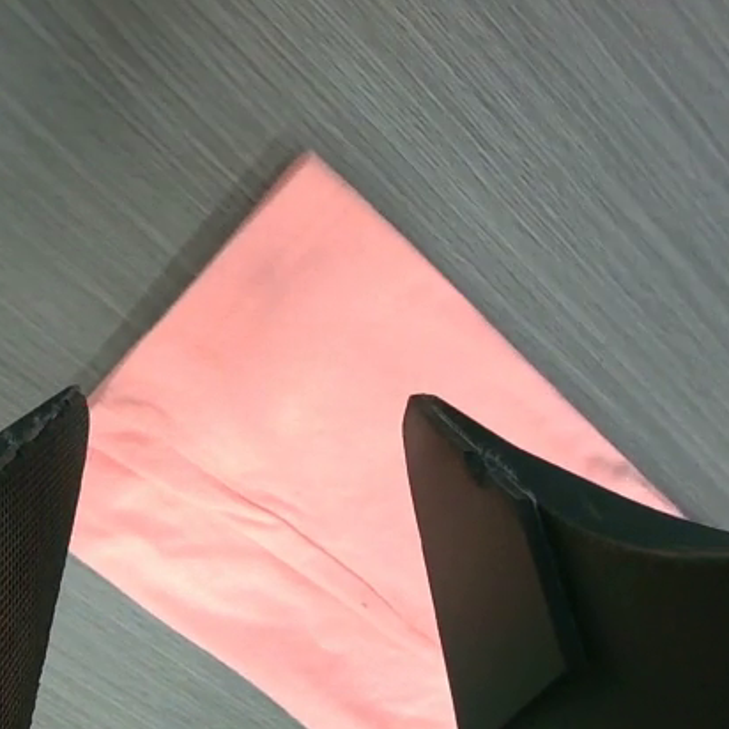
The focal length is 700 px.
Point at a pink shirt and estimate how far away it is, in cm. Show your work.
Pixel: (319, 429)
Edges: (197, 643), (493, 330)
Apparent size = √((493 - 197)² + (643 - 330)²) = 431 px
Physical size ≈ 17.9 cm
Distance from the camera = focal length · physical size / apparent size = 700 · 17.9 / 431 = 29.1 cm
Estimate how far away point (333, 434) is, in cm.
28.3
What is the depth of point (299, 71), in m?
0.258
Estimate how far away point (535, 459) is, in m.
0.107
